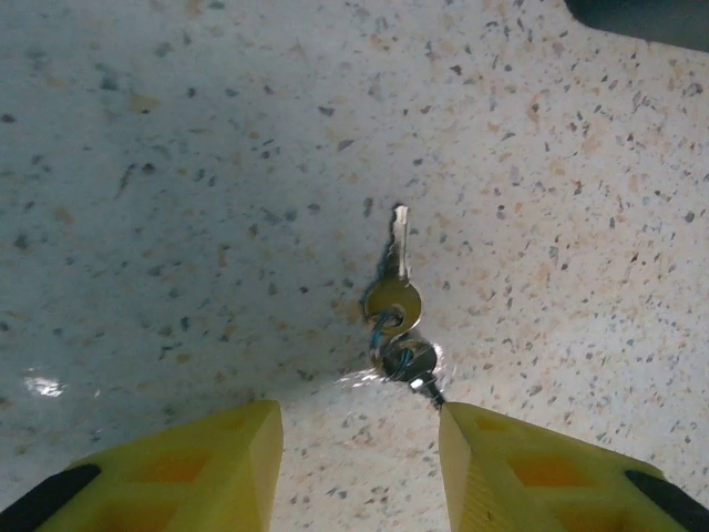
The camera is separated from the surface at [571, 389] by 13.1 centimeters.
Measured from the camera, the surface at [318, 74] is 8.5 centimeters away.
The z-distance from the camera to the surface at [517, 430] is 7.5 centimeters.
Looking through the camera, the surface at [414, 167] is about 9.7 centimeters away.
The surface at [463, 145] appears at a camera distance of 9.9 centimeters.
